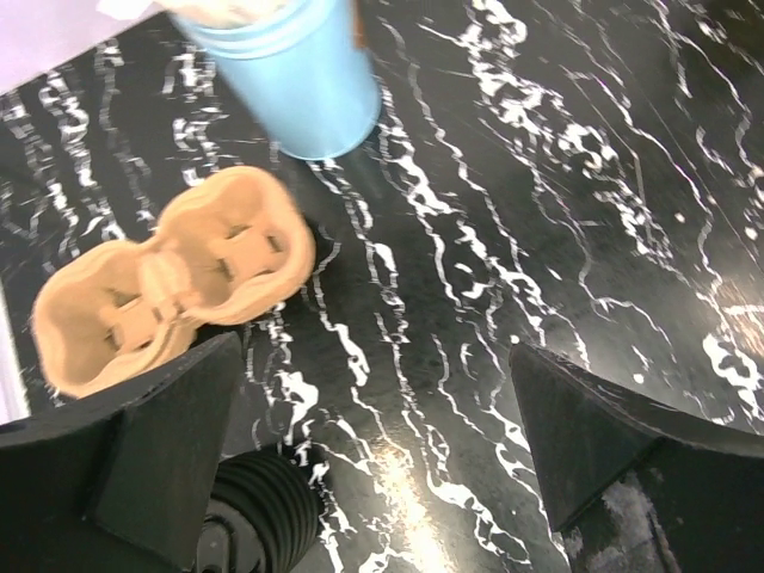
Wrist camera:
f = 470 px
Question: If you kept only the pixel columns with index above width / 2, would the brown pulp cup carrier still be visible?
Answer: no

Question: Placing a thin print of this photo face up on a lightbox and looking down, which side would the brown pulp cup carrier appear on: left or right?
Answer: left

